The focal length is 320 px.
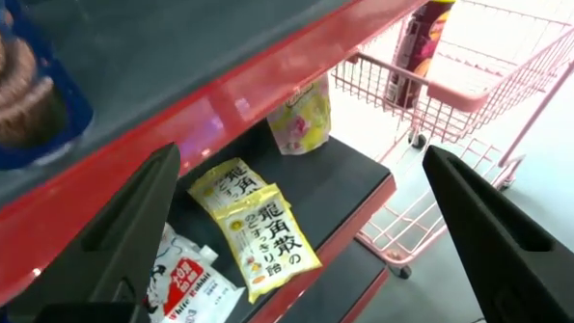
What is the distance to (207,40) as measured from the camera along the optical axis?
246 mm

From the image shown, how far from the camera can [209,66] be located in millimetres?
217

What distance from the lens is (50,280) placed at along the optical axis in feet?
0.22

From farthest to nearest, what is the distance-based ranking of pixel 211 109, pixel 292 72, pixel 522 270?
1. pixel 292 72
2. pixel 211 109
3. pixel 522 270

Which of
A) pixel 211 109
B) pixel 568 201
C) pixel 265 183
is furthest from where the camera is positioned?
pixel 568 201

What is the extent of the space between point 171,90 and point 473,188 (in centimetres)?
17.6

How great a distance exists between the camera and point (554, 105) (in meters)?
1.50

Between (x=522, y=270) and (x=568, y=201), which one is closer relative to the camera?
(x=522, y=270)

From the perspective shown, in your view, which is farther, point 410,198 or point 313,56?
point 410,198

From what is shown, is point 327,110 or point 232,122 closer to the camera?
point 232,122

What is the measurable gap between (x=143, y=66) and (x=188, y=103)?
0.195 ft

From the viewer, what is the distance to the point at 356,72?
2.211 feet

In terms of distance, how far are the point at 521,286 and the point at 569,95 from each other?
1.98m

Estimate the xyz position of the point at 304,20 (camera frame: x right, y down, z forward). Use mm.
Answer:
(14, -110, 250)

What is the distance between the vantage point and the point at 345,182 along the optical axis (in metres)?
0.66

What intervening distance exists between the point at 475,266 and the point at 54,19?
0.42m

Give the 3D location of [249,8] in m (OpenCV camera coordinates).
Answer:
(-0.033, -0.134, 0.278)

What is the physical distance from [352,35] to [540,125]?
1576mm

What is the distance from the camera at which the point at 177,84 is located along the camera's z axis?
0.21 meters

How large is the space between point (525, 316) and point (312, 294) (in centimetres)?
88.9

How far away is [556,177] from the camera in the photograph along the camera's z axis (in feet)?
4.06

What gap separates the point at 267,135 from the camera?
0.73 meters

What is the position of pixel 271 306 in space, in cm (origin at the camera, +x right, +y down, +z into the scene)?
(-2.5, 24.1, 51.6)
